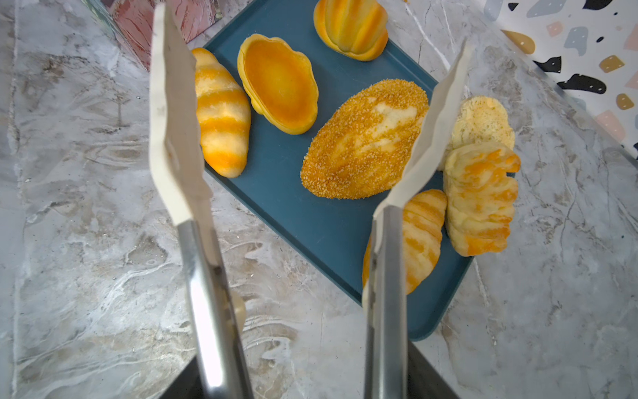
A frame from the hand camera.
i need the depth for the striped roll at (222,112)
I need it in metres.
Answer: I'd estimate 0.236 m.
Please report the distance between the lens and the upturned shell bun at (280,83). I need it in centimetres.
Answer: Depth: 23.9 cm.
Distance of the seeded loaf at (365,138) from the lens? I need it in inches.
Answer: That's 9.3 in.
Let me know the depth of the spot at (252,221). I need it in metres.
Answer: It's about 0.264 m away.
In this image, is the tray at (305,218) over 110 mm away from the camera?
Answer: yes
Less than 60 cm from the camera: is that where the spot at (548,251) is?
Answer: yes
